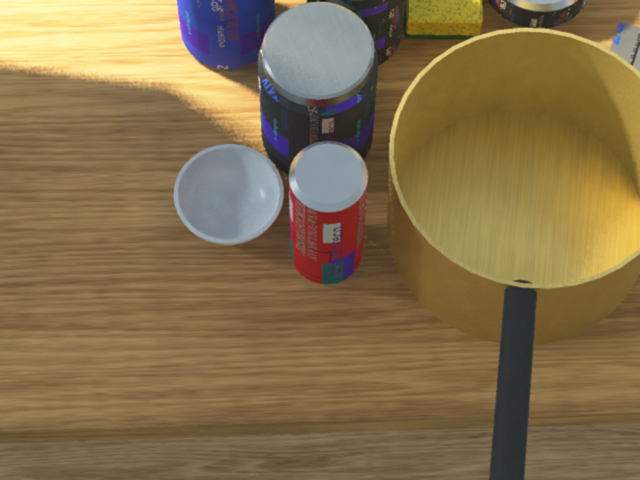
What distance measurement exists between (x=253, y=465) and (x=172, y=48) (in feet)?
2.902

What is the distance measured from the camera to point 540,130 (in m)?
1.348

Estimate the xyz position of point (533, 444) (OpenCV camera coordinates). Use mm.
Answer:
(261, 250, 2169)

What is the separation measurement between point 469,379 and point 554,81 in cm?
23.0

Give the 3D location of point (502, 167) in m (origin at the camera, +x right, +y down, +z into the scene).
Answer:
(0.137, -0.055, 1.335)

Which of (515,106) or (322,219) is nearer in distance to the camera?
(322,219)

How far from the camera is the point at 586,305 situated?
1225 mm

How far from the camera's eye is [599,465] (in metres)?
2.158

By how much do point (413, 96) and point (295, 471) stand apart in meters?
0.987

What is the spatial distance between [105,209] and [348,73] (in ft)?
0.740

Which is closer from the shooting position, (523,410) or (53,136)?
(523,410)

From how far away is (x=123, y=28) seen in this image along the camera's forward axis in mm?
1386

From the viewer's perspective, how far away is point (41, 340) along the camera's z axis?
1.280 meters

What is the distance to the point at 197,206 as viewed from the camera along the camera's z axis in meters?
1.318

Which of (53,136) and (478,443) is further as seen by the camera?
(478,443)

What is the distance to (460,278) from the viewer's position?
3.934 ft

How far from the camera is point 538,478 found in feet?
7.057

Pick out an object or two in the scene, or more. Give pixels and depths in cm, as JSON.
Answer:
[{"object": "bowl", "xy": [228, 194], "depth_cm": 132.4}, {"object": "jar", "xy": [316, 81], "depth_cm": 121.9}]
